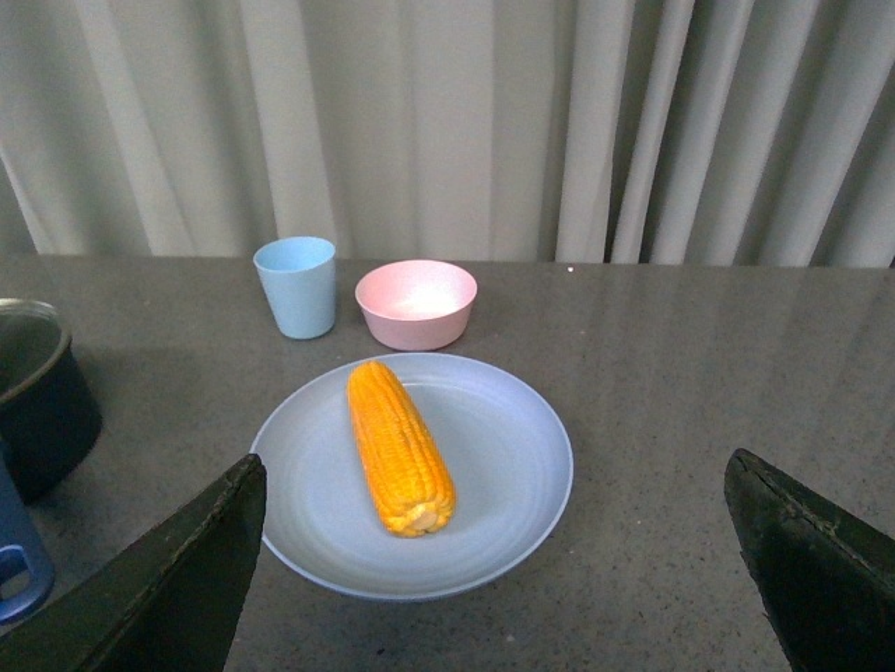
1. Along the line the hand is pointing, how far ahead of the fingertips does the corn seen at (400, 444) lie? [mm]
207 millimetres
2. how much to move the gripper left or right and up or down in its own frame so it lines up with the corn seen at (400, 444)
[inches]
left by 1.6 inches; down by 6.7 inches
